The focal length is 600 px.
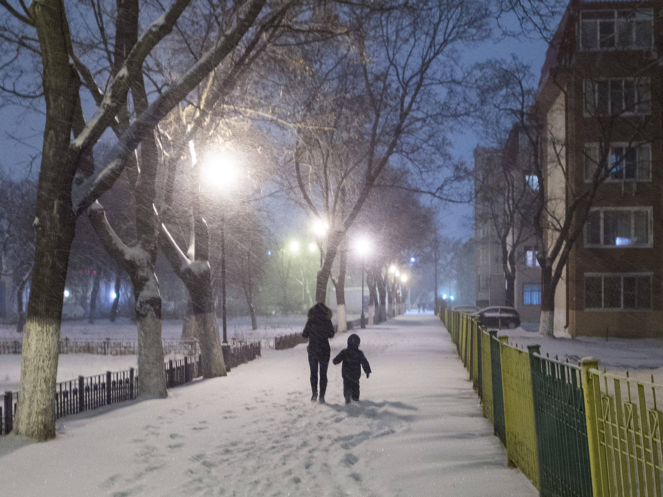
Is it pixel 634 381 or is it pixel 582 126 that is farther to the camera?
pixel 582 126

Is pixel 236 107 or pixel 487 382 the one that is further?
pixel 236 107

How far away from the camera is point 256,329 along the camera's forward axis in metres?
44.4

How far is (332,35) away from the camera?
38.2 feet

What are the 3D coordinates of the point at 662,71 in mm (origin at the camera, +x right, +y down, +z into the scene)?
(13873, -7420, 25680)

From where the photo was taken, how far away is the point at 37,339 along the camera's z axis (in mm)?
8288

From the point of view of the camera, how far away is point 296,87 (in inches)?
597

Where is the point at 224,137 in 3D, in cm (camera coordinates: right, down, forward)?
(-286, -297, 1601)

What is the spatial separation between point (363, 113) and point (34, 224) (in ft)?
51.7

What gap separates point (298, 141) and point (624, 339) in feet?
68.3

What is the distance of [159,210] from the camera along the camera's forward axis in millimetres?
14483

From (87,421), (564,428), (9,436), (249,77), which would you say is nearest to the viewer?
(564,428)

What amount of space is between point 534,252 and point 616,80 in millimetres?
13768

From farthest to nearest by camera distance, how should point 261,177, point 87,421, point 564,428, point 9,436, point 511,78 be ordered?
point 511,78, point 261,177, point 87,421, point 9,436, point 564,428

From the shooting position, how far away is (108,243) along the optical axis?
38.3 feet

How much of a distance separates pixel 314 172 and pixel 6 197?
990 inches

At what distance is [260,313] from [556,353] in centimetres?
5781

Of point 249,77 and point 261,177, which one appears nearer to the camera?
point 249,77

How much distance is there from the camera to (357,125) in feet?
80.5

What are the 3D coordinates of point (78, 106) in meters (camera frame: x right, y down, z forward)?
(-4.43, -2.49, 10.48)

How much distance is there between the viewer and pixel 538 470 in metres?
5.28

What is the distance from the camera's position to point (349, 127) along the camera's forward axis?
2470cm

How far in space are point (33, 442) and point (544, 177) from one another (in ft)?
123
